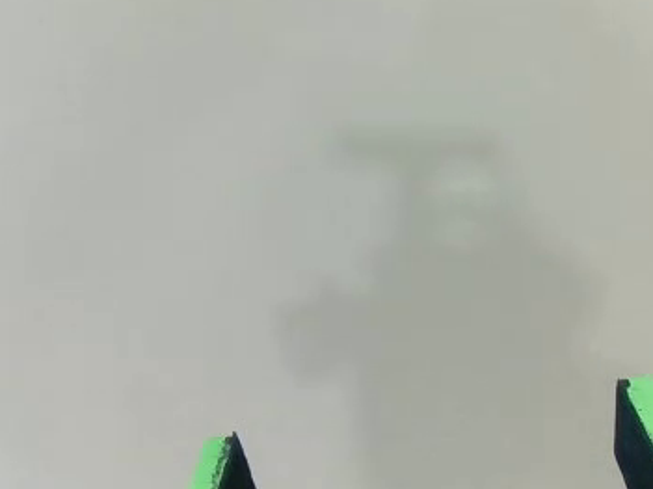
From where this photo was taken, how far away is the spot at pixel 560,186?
About 350 mm.
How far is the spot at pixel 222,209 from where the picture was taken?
About 375 mm.
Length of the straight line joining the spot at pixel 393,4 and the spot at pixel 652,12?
About 145 mm.
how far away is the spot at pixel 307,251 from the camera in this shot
About 372 mm.
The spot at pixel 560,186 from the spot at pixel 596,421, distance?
About 138 mm.
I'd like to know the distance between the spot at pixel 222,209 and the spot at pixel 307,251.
About 54 mm.
